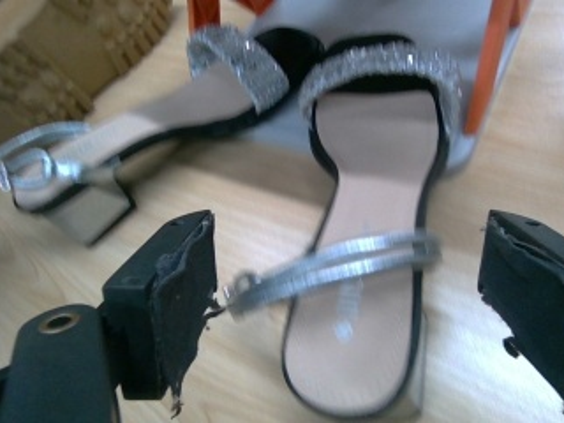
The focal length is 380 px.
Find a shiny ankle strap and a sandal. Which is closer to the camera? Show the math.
Shiny ankle strap: pixel (358, 258), depth ≈ 14.8 cm
Sandal: pixel (249, 71), depth ≈ 26.9 cm
Compare the depths: 14.8 < 26.9
Answer: shiny ankle strap
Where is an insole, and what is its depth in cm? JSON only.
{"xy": [348, 344], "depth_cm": 14.4}
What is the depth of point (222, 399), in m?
0.197
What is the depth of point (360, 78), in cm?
24.7
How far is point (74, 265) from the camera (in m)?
0.279
